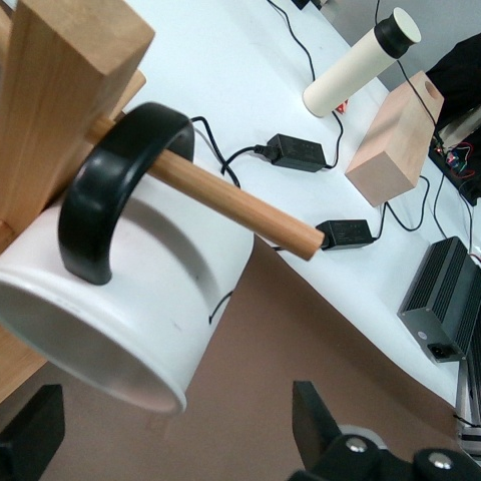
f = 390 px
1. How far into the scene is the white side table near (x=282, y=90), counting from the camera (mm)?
752 mm
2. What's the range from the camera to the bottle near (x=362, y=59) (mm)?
680 mm
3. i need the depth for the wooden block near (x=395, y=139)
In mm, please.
739 mm
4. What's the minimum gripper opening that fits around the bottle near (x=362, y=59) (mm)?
65 mm
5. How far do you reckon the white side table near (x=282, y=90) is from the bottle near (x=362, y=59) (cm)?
14.9 cm
